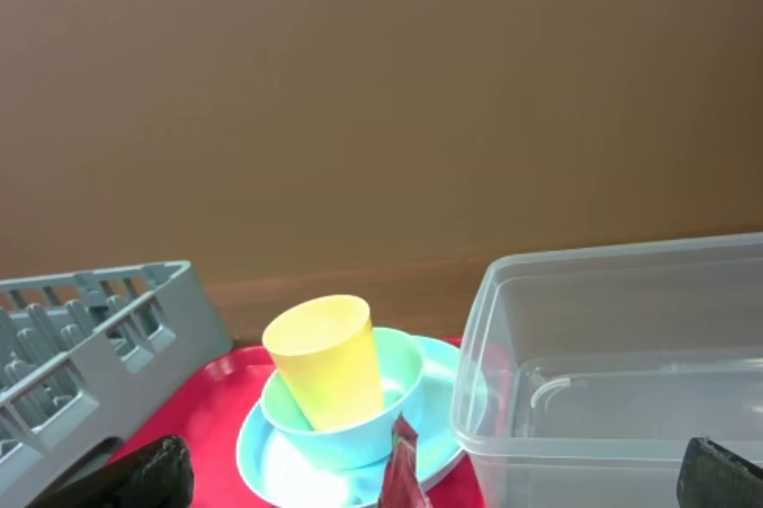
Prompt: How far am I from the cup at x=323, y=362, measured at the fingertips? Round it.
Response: I'd put it at 9 inches.

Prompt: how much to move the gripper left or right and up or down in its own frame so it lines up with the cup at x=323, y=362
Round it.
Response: The gripper should go 3 inches left and 4 inches down.

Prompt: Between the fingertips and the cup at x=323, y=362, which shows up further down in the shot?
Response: In the shot, the fingertips appear further down.

